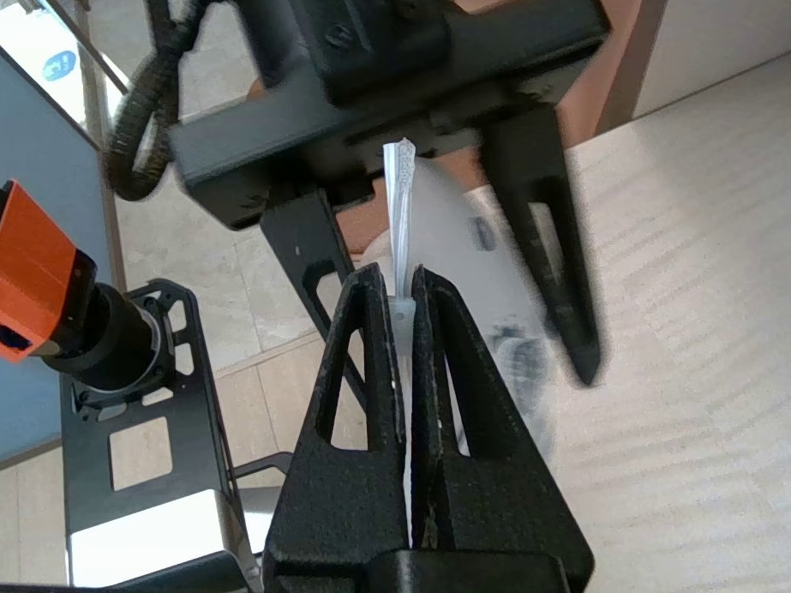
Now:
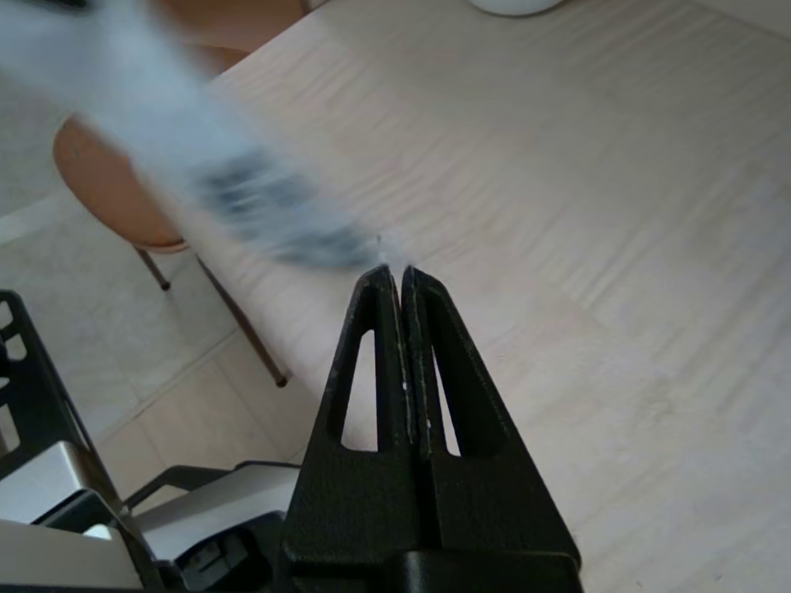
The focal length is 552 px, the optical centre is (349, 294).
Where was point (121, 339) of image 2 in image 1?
[257, 281]
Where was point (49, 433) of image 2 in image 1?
[201, 474]
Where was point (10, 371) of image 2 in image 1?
[175, 384]
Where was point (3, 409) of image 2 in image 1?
[161, 421]
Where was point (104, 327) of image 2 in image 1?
[245, 263]
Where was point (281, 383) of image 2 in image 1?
hidden
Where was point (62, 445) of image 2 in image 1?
[212, 493]
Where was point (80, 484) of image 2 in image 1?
[223, 542]
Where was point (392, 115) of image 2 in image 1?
[722, 328]
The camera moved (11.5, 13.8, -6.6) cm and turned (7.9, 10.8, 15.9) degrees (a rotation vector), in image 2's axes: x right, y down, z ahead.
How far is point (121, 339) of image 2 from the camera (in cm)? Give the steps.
Same point in image 1: (257, 281)
Lens distortion: small
Without the rotation = (257, 281) rotated by (-7.9, -10.8, -15.9) degrees = (156, 400)
Parallax in y = 400 - 339 = 61 px
Pixels from centre = 400 - 294 = 106 px
Depth = (focal length * move down - pixels from centre * move ahead) / parallax = (552 * 13.8 - 106 * (-6.6)) / 61 = (7617.6 - (-699.6)) / 61 = 8317.2 / 61 = 136.3 cm
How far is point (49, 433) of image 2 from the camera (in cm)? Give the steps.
Same point in image 1: (201, 474)
Lens distortion: small
Without the rotation = (201, 474) rotated by (-7.9, -10.8, -15.9) degrees = (145, 632)
Parallax in y = 632 - 433 = 199 px
Pixels from centre = 632 - 294 = 338 px
Depth = (focal length * move down - pixels from centre * move ahead) / parallax = (552 * 13.8 - 338 * (-6.6)) / 199 = (7617.6 - (-2230.8)) / 199 = 9848.4 / 199 = 49.5 cm
